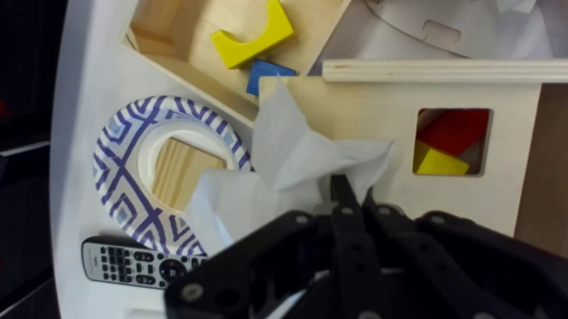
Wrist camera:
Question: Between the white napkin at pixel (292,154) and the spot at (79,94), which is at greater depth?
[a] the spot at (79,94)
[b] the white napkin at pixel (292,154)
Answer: [a] the spot at (79,94)

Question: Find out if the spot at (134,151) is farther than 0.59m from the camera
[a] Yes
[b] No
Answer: [b] No

